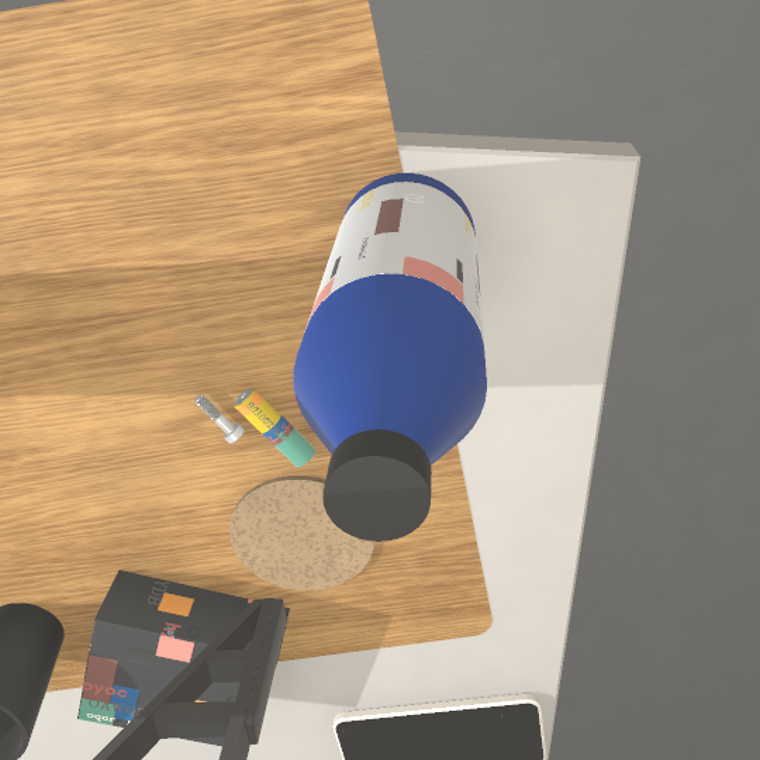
Input: What planar nudge makes the fingers point straight at the cup at 10,679 in centimeters? Digits only. Positive means left and up.
Output: (27.1, -27.7)
Input: Is the bottle at 393,352 within 2cm of the gripper's line of approach?
Output: no
Input: how far is the battery at 275,427 away from the gripper tips
I need it in centimeters. Digits only.
Output: 31.7
Input: Give me the fingertip distance to the bolt at 220,420. I need it in centimeters. Digits only.
Output: 33.2
Input: What direction, left or right, puts the gripper in line with pixel 325,314?
Output: left
Input: Teleop check — nudging the hand 7.3cm forward, would it still be short of the bottle at 393,352?
Output: yes
Input: wrist camera vertical offset from the gripper's centerline to the box at 152,645
I need it in centimeters. Digits only. Positive means up.
Output: -27.0
Input: Operator check: the box at 152,645 left or right of TCP?
Output: left
